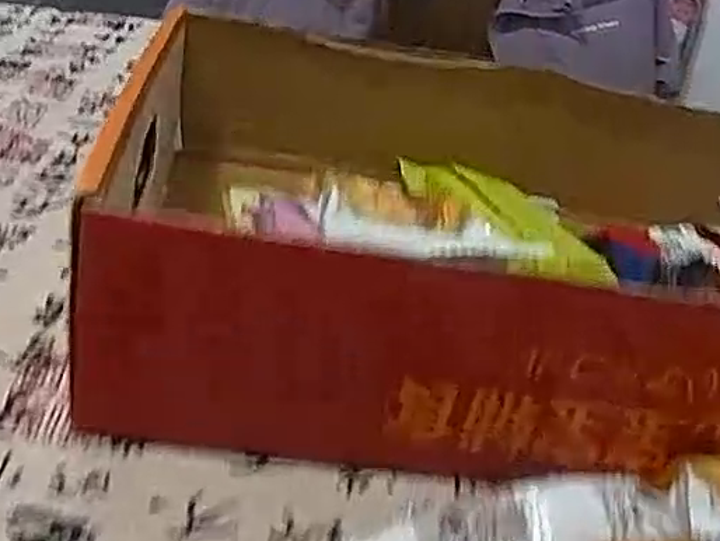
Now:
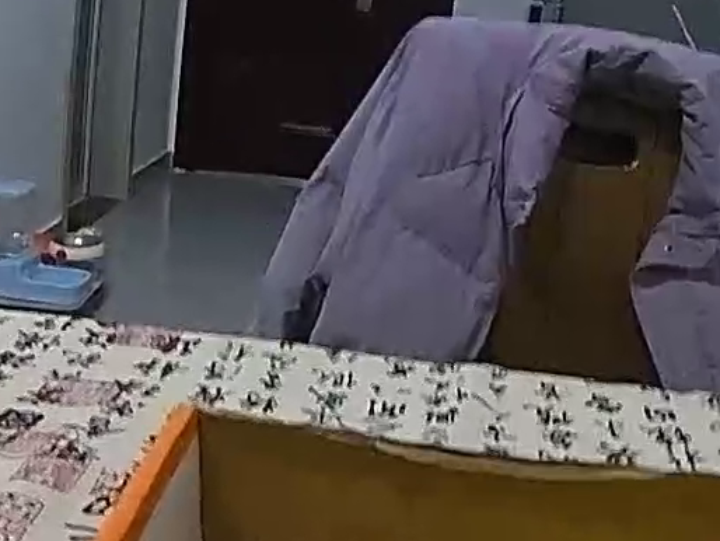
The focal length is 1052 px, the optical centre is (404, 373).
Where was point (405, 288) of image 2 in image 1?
[290, 24]
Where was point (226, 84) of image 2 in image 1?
out of view
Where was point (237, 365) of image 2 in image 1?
hidden
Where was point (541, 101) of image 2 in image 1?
out of view
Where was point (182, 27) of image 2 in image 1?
out of view
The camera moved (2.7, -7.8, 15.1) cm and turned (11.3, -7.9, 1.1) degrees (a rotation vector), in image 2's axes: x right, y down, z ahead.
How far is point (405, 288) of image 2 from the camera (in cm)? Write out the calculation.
Same point in image 1: (290, 24)
Lens distortion: too large to triangulate
Depth ≈ 107.6 cm
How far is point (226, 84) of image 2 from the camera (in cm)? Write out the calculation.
Same point in image 1: out of view, so can't triangulate
Depth ≈ 445.6 cm
